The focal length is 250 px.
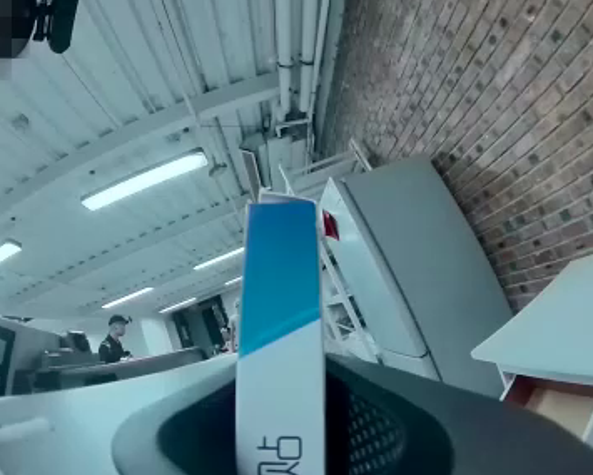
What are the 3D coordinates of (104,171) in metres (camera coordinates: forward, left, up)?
(2.093, 1.924, 0.658)

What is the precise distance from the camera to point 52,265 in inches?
116.38

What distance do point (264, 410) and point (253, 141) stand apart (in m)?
2.624

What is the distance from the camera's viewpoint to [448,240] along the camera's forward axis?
1.071 meters

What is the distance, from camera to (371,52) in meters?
1.284

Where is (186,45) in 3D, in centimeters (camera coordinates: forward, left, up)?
(144.1, 78.2, 137.4)

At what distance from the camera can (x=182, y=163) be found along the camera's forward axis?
1967 mm

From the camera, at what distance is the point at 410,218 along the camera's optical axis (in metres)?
1.090

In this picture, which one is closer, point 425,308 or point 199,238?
point 425,308

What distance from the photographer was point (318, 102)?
223.3 cm

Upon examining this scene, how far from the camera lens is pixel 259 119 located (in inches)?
96.41

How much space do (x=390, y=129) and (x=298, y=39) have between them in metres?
0.896

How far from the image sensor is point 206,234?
4011mm

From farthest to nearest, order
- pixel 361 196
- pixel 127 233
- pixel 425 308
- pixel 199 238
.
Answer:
1. pixel 199 238
2. pixel 127 233
3. pixel 361 196
4. pixel 425 308

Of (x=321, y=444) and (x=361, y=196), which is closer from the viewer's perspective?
(x=321, y=444)

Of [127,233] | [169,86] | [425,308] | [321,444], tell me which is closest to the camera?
[321,444]

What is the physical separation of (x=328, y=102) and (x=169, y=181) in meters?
1.984

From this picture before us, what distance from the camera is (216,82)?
1842 mm

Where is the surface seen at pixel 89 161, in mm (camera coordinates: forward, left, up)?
(1708, 1759, 642)

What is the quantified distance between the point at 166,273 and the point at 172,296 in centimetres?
48.1

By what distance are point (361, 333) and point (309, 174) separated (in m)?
1.132

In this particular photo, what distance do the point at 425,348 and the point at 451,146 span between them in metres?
0.945
